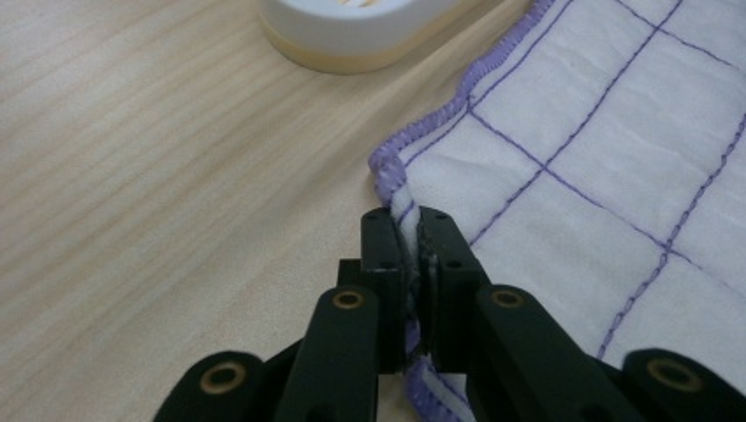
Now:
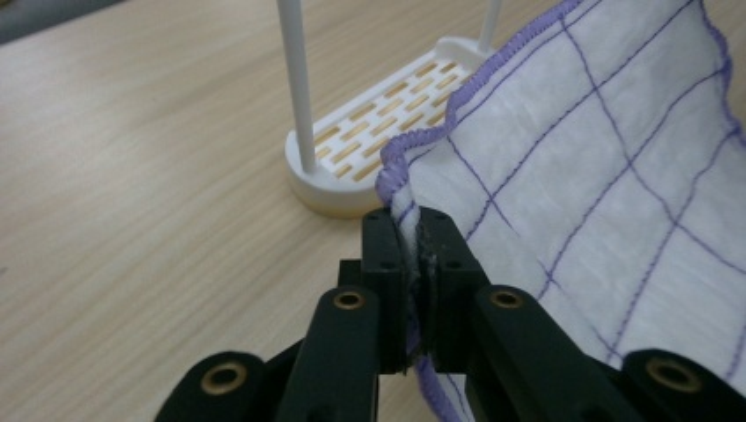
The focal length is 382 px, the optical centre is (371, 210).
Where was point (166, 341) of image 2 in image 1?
[66, 241]
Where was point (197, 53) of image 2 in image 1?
out of view
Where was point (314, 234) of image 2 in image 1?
[294, 93]
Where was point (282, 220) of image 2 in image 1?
[247, 73]
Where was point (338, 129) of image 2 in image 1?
out of view
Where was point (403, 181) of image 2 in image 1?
moved
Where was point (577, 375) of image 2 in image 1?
on the gripper
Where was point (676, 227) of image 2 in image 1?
out of view
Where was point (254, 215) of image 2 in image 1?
[205, 65]
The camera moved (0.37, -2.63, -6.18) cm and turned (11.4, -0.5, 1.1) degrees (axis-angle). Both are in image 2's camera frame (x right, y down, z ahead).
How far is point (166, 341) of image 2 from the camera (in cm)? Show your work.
In image 1: (66, 241)
Lens distortion: small
Corrected for the turn = (66, 241) rotated by (-11.4, 0.5, -1.1) degrees = (61, 325)
Disparity in x = 61 - 166 = -105 px
Pixels from centre = 61 - 371 = -310 px
Depth = (focal length · move right - pixels from centre · move ahead) / disparity = (382 · 0.37 - (-310) · (-6.18)) / (-105) = (141.34 - 1915.8) / (-105) = -1774.46 / (-105) = 16.9 cm
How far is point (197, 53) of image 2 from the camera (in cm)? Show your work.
In image 1: out of view, so can't triangulate
Depth by eye ≈ 29.1 cm
